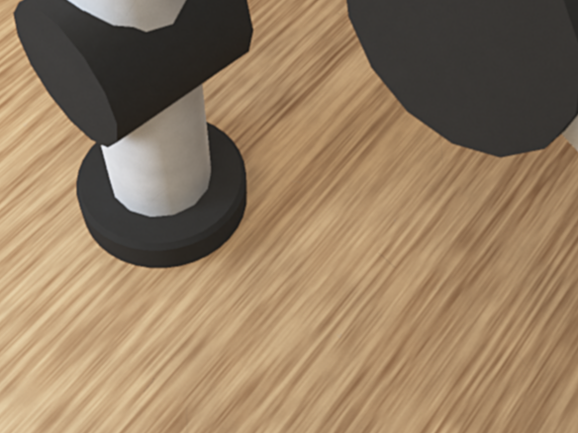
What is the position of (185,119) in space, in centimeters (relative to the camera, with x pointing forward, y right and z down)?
(58.6, -7.1, -6.7)

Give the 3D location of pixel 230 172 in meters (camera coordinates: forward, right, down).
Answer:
(0.687, -0.047, -0.035)

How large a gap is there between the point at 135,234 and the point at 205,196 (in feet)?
0.209

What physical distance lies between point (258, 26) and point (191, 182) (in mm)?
248

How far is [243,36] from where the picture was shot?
21.77 inches

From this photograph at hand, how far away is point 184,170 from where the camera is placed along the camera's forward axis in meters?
0.628

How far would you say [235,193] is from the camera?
0.675m

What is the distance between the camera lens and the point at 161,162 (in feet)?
1.993

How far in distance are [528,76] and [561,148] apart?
1.592 ft

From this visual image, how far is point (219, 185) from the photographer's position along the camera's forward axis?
2.229 feet

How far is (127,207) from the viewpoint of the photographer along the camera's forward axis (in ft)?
2.182

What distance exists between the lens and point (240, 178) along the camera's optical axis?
2.243ft

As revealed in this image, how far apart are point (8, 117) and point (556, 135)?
0.580m

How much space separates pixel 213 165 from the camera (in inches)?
27.18

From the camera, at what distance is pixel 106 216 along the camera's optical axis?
66.1 cm

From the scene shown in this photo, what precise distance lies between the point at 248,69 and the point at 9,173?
0.237 meters

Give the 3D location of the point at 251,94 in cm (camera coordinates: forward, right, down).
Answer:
(78.0, -3.4, -11.2)
